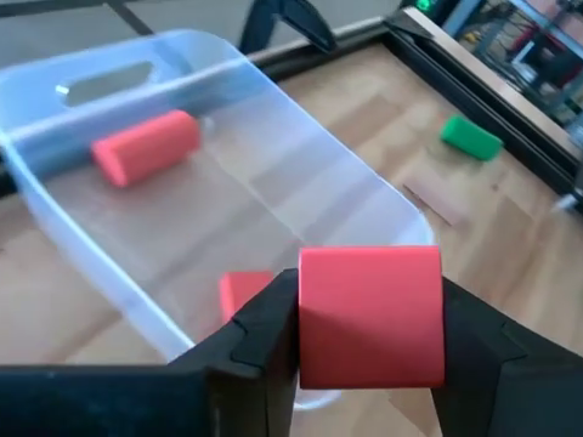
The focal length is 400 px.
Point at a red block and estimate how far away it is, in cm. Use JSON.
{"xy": [369, 312], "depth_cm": 8.6}
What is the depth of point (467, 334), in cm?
7.3
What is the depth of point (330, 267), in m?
0.088
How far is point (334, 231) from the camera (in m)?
0.302
